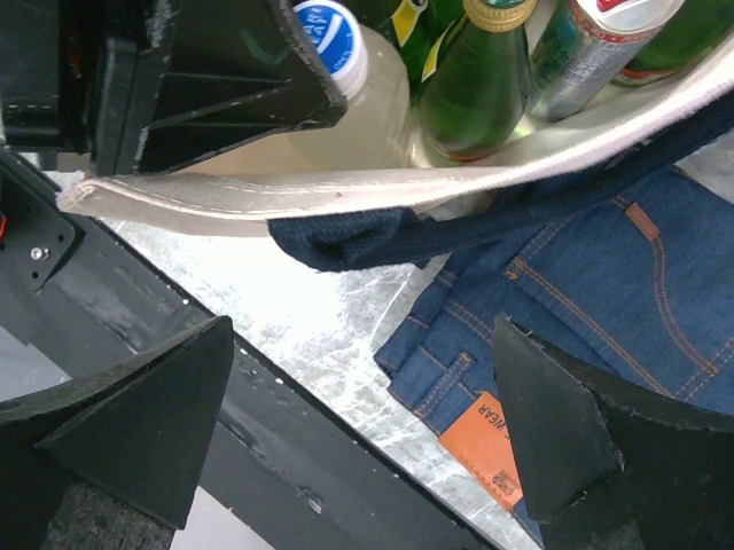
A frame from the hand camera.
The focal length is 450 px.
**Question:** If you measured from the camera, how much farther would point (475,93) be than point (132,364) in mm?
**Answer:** Approx. 136 mm

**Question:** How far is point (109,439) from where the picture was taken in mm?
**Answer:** Approx. 82 mm

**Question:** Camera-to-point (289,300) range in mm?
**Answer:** Approx. 372 mm

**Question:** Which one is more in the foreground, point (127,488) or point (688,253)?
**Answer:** Point (127,488)

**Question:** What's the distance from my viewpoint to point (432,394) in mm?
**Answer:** Approx. 327 mm

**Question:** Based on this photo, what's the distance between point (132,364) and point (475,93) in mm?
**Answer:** Approx. 208 mm

